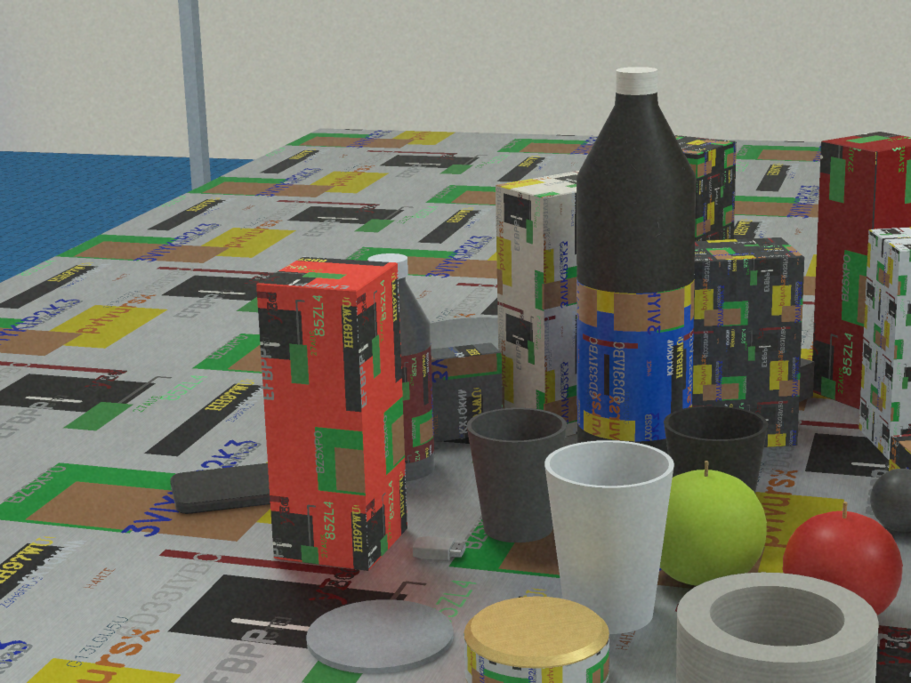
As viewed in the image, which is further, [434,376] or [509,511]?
[434,376]

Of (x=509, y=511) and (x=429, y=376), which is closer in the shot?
(x=509, y=511)

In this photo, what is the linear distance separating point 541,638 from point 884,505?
0.323 metres

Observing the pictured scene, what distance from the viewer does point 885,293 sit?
4.225 feet

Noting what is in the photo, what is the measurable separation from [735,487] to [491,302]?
0.711 meters

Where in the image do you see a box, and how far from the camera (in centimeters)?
(845, 220), 138.7 centimeters

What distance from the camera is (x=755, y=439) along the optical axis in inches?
45.11

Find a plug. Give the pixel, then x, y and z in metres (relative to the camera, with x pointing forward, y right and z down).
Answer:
(438, 548), at (1.144, -0.012, 0.142)

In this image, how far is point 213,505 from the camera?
1.237 meters

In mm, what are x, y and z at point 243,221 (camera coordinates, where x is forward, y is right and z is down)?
(2153, -275, -155)

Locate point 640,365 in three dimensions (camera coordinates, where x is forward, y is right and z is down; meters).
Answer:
(1.226, 0.136, 0.017)

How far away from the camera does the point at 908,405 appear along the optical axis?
129.0cm

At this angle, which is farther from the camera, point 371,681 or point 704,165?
point 704,165

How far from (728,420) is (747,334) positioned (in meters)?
0.126

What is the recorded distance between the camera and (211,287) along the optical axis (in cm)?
184.7

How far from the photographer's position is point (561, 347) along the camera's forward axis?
4.409ft

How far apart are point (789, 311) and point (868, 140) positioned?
0.187 metres

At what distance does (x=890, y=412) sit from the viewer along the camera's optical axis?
1.292 metres

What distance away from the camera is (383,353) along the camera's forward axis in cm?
112.8
